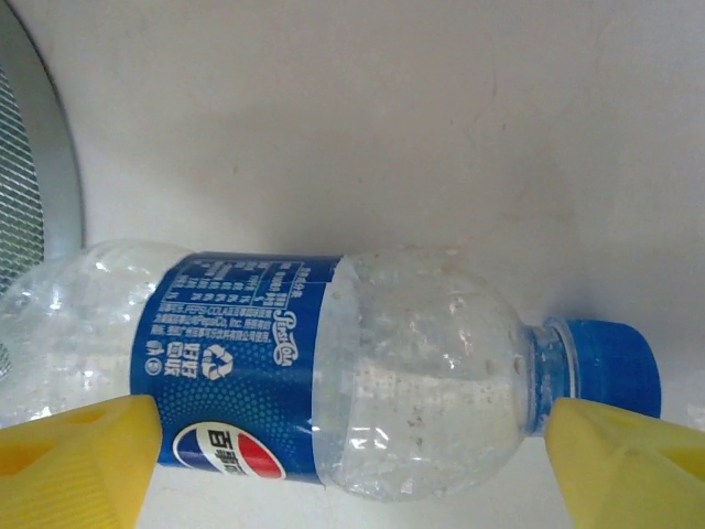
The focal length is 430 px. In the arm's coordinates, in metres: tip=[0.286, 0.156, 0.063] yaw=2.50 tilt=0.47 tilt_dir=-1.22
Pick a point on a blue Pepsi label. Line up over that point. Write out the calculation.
Blue Pepsi label: at (224, 347)
Spot straight below the gripper: (356, 419)
Gap right in the picture ≈ -0.027 m
Gap up in the picture ≈ 0.015 m
Picture right, in the arm's axes = (cos(yaw), sin(yaw)) = (cos(2.50), sin(2.50)) = (-0.801, 0.598)
Picture up, in the arm's axes = (-sin(yaw), cos(yaw)) = (-0.598, -0.801)
Move = gap right × picture right + gap up × picture up = -0.027 × (-0.801, 0.598) + 0.015 × (-0.598, -0.801) = (0.013, -0.028) m
New position = tip + move = (0.286, 0.156) + (0.013, -0.028) = (0.299, 0.128) m
Distance to move = √(0.013² + (-0.028)²) = 0.031 m
Lined up before the move (within 0.02 m)? 0.031 ≥ 0.02, so no
